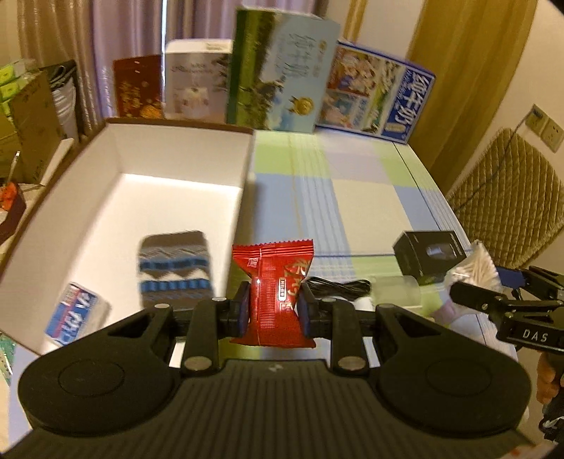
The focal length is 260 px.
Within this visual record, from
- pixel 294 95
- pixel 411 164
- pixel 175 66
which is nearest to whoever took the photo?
pixel 175 66

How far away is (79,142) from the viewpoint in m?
1.23

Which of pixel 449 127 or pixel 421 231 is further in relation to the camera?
pixel 449 127

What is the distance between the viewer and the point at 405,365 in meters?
0.05

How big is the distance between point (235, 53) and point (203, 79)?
82mm

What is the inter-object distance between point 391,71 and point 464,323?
0.54 meters

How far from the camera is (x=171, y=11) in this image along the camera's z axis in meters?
0.88

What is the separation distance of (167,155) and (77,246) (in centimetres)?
20.0

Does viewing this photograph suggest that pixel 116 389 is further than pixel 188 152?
No

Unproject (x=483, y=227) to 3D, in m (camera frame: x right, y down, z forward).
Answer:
(0.751, 0.017, 0.730)

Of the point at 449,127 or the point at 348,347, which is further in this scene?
the point at 449,127

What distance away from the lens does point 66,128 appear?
1022 millimetres

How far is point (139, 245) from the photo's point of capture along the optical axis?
0.30m

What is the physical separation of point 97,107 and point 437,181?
1.82 m

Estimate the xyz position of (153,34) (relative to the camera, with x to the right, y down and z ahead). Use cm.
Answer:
(-63.0, -97.5, 98.7)

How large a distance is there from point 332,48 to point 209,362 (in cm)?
54.0

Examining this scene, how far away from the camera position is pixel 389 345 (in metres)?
0.07

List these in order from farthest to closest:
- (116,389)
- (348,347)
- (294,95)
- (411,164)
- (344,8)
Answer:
(344,8)
(411,164)
(294,95)
(348,347)
(116,389)

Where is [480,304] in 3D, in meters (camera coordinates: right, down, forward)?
(0.142, 0.056, 0.134)

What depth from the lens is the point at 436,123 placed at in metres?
0.71

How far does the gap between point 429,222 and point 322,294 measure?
297mm

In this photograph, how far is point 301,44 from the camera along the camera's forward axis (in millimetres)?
412

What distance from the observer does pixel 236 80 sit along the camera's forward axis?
18.11 inches
